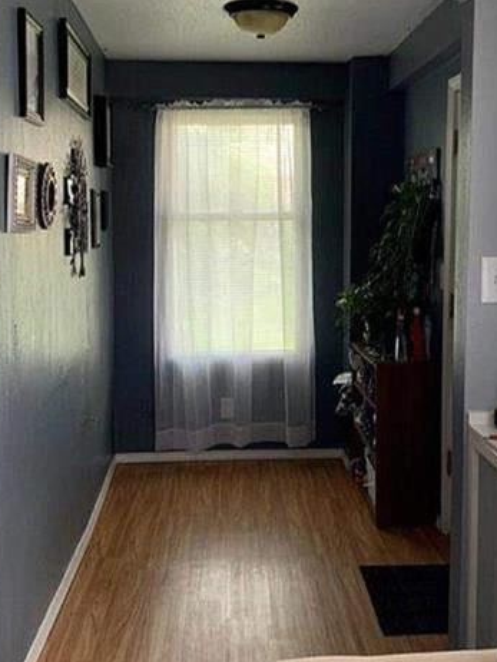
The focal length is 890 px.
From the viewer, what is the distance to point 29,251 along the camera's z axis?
118 inches

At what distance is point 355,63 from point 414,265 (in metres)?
1.42

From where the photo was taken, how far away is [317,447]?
561cm

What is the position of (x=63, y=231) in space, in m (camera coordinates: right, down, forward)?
(-0.75, -0.41, 3.64)

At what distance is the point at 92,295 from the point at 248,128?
1515 millimetres

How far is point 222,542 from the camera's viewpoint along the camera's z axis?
13.8 ft

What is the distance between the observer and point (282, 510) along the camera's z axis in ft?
15.2

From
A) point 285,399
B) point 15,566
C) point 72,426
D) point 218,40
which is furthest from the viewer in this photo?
point 285,399

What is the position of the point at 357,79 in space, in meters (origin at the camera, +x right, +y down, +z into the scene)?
(0.62, -1.44, 5.05)

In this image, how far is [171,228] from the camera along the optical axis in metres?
5.38

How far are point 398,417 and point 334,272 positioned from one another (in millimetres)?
1498

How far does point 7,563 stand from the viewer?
2708 millimetres

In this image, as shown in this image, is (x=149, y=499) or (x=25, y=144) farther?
(x=149, y=499)

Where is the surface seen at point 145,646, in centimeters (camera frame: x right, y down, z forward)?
(-36, 109, 315)

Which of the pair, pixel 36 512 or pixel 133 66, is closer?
pixel 36 512

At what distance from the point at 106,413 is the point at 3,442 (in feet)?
8.29

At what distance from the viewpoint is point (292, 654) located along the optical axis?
3.09 metres

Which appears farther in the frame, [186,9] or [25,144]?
[186,9]

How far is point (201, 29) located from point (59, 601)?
2.71 m

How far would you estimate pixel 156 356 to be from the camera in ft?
17.9

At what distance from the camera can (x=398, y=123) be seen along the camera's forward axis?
5.11 m

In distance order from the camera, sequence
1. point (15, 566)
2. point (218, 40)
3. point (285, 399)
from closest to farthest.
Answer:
point (15, 566) < point (218, 40) < point (285, 399)

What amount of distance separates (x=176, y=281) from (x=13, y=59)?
2.78 metres
